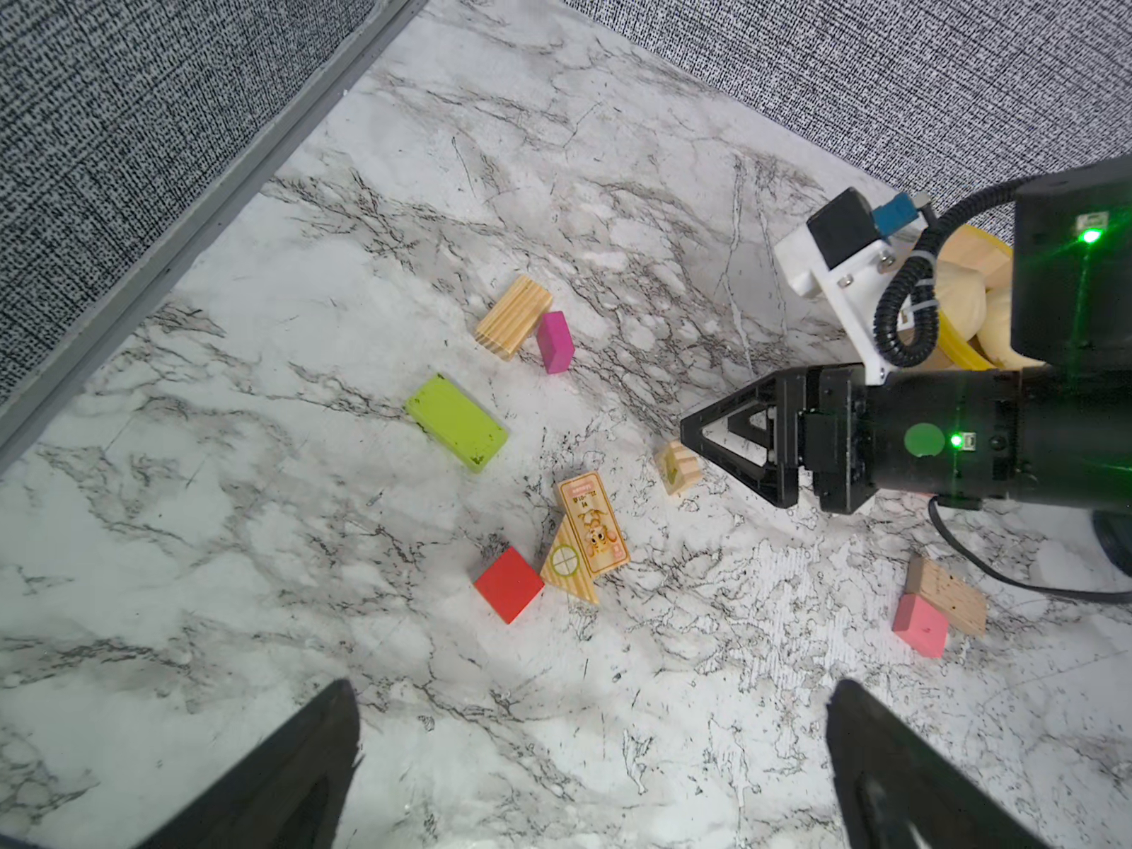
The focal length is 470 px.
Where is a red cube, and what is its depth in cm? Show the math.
Location: (509, 584)
Opposite edges: (490, 565), (528, 604)
Size in the image = √((528 − 490)² + (604 − 565)²) = 54 px
Actual size ≈ 3.1 cm
Depth = focal length × actual size / size in the image = 470 × 3.1 / 54 = 27.0 cm
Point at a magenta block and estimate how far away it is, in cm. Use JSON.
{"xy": [555, 342], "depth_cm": 32.5}
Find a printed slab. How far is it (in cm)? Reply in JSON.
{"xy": [593, 524], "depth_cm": 30.3}
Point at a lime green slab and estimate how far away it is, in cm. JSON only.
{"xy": [455, 423], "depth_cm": 30.1}
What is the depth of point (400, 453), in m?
0.300
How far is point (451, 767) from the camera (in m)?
0.251
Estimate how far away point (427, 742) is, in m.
0.252
